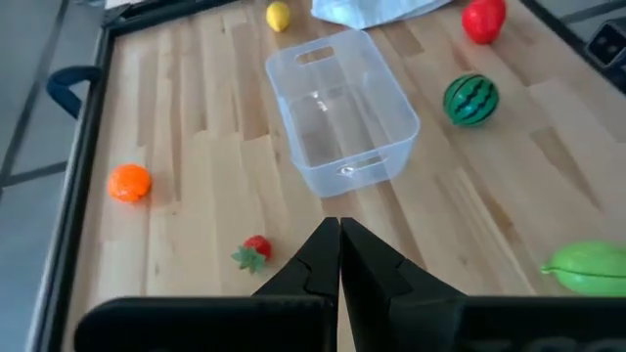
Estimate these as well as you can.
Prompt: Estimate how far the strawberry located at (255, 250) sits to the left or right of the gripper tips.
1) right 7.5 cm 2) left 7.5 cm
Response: 2) left 7.5 cm

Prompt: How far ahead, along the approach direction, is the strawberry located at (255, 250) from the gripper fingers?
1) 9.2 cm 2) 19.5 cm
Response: 2) 19.5 cm

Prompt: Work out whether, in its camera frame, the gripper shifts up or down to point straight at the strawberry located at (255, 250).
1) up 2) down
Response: 2) down

